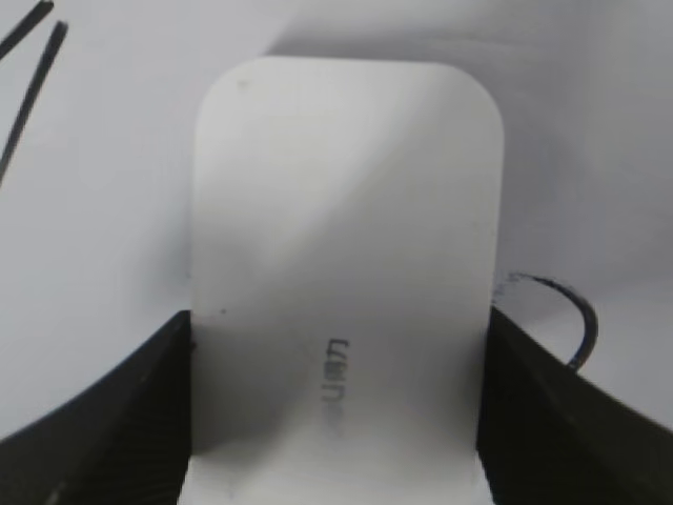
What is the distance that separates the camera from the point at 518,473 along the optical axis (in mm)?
89

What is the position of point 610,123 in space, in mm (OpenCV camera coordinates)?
(73, -29, 139)

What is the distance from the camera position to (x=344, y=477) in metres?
0.108

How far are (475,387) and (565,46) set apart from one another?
91 millimetres

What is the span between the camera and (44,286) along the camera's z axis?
15.1cm

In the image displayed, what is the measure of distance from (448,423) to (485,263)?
3.3 centimetres

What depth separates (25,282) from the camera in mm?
151

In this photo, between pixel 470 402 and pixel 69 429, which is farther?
pixel 470 402

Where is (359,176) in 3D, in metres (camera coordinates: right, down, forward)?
(0.004, -0.011, 0.102)

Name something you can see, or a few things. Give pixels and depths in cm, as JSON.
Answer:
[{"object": "eraser", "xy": [342, 242], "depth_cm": 10.3}]

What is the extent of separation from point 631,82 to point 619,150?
0.018m

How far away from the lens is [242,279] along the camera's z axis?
4.12 inches

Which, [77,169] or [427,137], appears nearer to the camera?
[427,137]

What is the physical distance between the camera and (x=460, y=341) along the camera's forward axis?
104 millimetres

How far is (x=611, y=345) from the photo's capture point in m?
0.150

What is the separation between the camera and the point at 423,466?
4.23 inches

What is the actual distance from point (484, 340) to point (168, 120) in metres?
0.098

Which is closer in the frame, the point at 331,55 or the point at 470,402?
the point at 470,402
